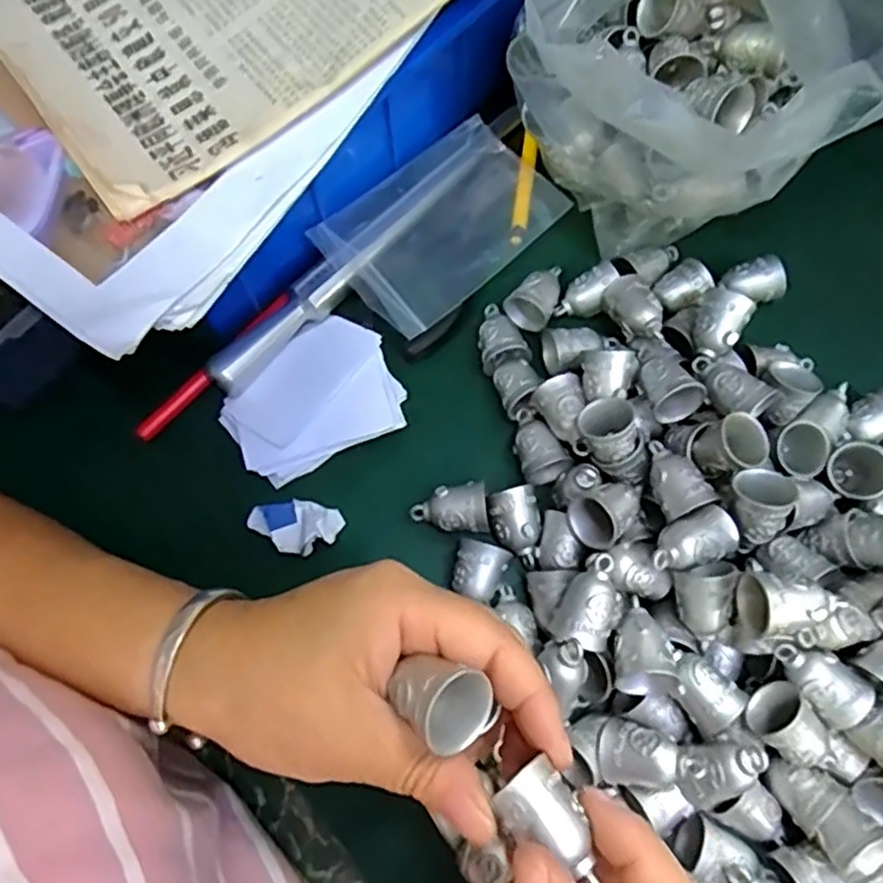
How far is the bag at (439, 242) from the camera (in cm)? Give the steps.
Endpoints: (355, 292), (515, 154)
Actual span ≈ 11.4 cm
Apparent span = √((515 − 355)² + (292 − 154)²) = 211 px
Focal length ≈ 690 px
Distance = focal length × actual span / apparent span = 690 × 11.4 / 211 = 37.3 cm
